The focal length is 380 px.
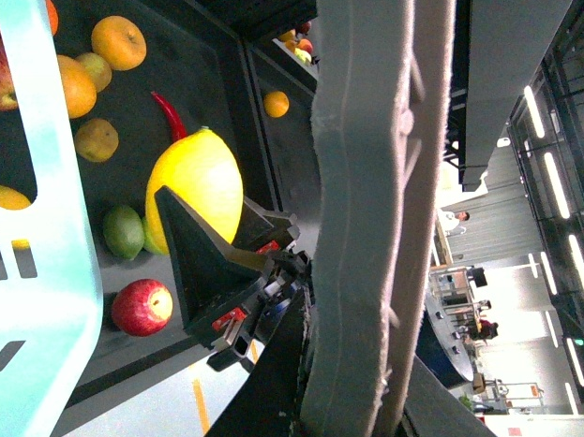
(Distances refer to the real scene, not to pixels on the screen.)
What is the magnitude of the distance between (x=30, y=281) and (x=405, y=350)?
0.230 m

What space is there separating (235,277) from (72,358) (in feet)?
0.331

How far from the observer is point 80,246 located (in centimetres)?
20.8

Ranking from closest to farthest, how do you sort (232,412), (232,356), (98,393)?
(232,412), (232,356), (98,393)

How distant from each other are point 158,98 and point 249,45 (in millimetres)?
465

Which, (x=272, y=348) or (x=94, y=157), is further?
(x=94, y=157)

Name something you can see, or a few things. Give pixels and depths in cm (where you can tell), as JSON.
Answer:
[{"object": "lemon", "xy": [195, 181]}, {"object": "handle", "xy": [368, 219], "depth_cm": 5.6}]

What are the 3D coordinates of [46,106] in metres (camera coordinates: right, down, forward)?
(-0.126, -0.058, 0.190)

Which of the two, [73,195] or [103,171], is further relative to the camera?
[103,171]

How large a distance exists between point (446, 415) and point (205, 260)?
157mm

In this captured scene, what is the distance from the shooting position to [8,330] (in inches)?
8.28

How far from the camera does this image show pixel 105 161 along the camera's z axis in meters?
0.580

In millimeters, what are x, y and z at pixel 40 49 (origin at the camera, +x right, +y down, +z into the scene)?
(-123, -83, 182)

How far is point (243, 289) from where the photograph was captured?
187mm

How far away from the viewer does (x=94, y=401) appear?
41.8 centimetres

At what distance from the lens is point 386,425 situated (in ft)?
0.202

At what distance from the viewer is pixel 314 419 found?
6.0 centimetres

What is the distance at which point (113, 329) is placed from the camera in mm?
521
